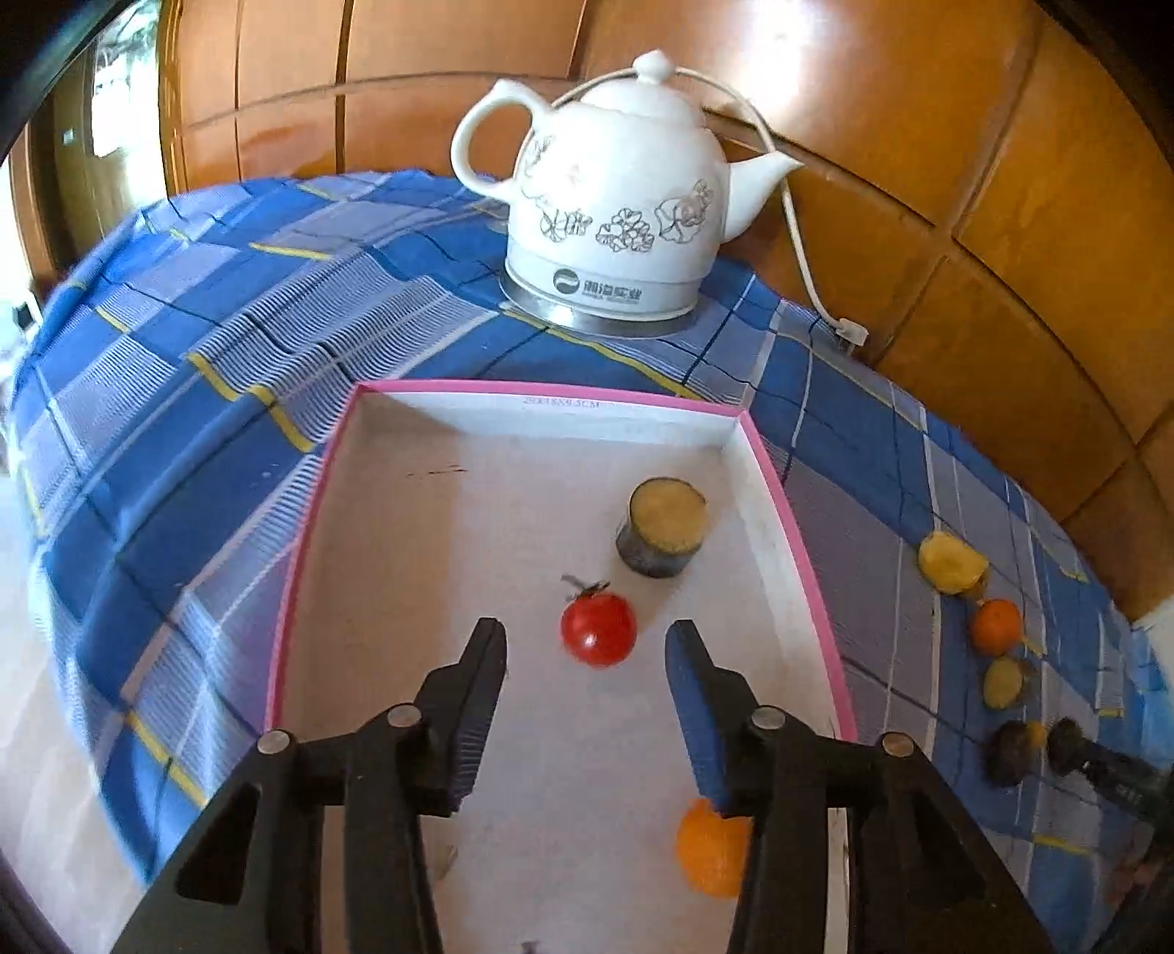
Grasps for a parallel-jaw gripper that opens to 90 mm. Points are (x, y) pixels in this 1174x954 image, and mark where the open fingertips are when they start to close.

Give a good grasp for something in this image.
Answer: [[537, 602], [652, 672]]

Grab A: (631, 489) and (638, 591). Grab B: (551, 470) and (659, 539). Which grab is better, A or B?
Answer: A

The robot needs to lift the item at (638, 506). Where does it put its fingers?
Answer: [[598, 504], [711, 572]]

